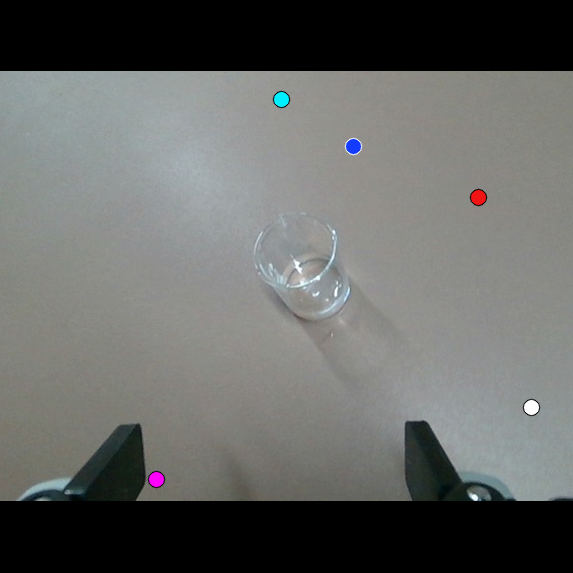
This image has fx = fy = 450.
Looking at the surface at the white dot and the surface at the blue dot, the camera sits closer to the surface at the white dot.
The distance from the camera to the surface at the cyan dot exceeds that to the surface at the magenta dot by 0.102 meters.
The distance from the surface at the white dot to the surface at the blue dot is 0.212 meters.
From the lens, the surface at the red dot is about 0.283 meters away.
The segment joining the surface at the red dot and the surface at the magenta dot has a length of 0.267 meters.
